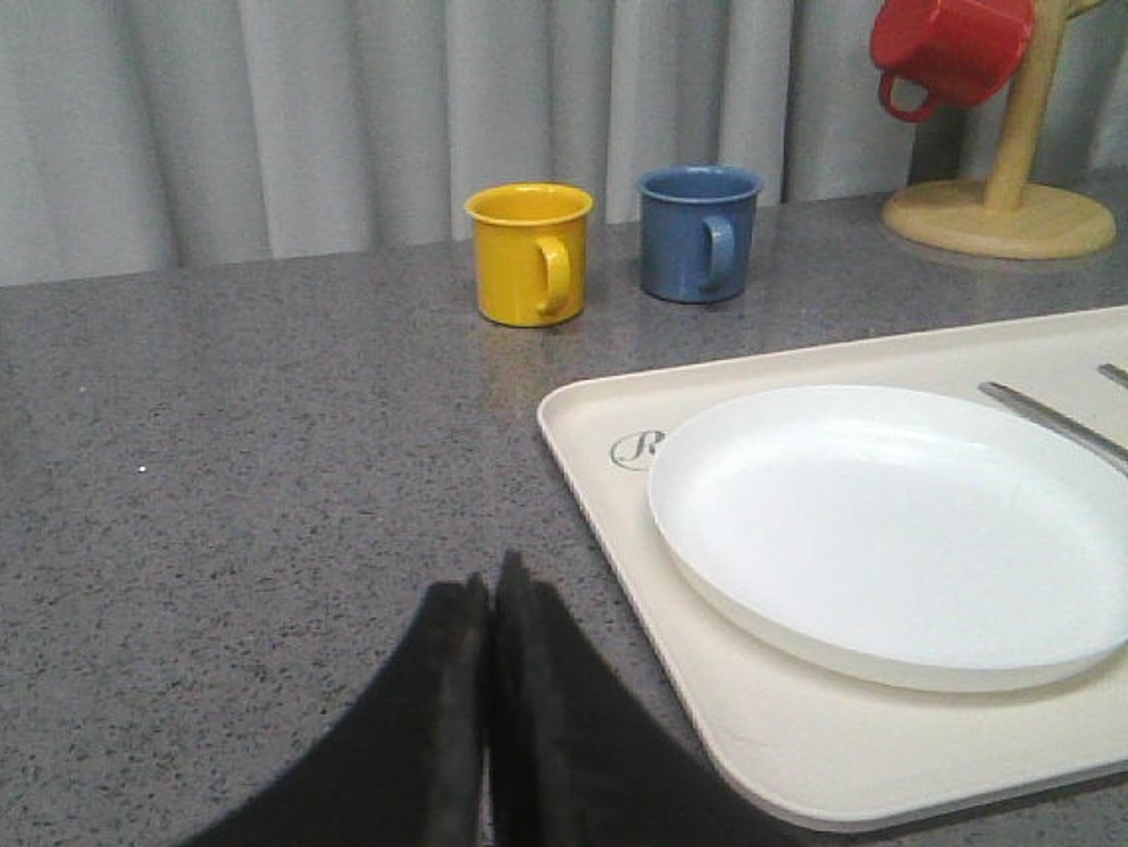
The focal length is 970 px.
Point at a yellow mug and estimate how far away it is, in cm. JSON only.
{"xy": [519, 291], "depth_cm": 57.8}
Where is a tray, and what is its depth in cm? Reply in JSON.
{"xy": [832, 751], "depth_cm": 29.7}
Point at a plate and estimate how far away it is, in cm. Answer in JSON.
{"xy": [911, 539], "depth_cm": 38.4}
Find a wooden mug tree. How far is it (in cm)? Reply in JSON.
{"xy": [1002, 216], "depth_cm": 70.1}
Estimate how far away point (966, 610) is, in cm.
34.6
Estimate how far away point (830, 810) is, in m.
0.269
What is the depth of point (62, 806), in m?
0.291
